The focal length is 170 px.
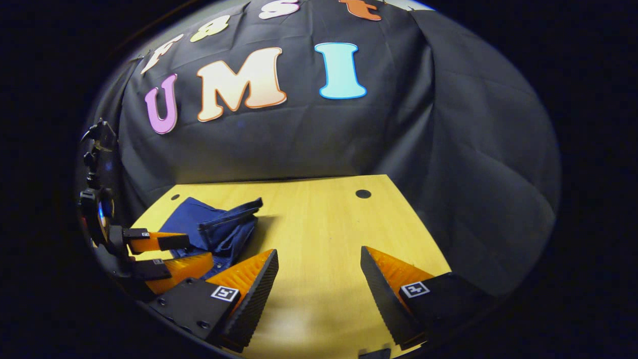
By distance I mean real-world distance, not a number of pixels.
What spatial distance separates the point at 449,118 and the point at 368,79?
327 millimetres

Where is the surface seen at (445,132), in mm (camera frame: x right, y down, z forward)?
(456, -195, 430)

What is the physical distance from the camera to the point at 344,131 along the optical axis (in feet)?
1.624

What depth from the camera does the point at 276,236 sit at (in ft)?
1.328

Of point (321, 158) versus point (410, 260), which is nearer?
point (410, 260)

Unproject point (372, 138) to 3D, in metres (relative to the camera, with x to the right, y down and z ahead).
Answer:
(0.180, -0.157, 0.514)

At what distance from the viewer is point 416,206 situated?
0.628 meters

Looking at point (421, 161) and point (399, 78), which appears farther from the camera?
point (421, 161)

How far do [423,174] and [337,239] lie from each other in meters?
0.459

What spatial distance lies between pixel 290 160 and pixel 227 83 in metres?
0.393

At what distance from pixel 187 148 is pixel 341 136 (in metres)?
0.606

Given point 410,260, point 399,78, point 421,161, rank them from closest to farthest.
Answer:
1. point 410,260
2. point 399,78
3. point 421,161

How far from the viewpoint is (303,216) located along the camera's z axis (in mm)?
481

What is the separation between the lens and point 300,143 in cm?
51.7

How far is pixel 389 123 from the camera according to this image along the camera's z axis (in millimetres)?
482

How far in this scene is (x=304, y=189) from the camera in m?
0.605

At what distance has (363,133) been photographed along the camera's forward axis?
50.0cm

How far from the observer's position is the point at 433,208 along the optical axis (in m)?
0.542

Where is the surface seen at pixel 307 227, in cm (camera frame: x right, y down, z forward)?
(-3.3, 15.3, 43.9)

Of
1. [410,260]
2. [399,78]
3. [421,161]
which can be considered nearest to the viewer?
[410,260]

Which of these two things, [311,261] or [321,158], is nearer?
[311,261]

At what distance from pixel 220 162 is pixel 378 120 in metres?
0.601

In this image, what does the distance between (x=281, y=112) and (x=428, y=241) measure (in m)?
0.611
